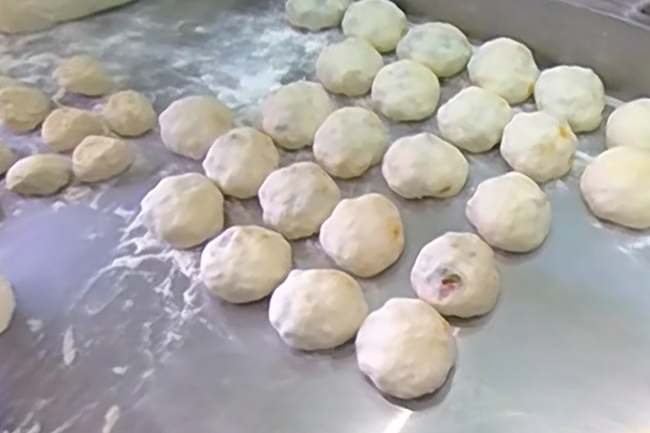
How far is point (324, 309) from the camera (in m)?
0.560
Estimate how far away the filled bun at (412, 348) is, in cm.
55.7
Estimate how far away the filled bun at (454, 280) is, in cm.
59.6
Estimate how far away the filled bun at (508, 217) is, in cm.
64.3
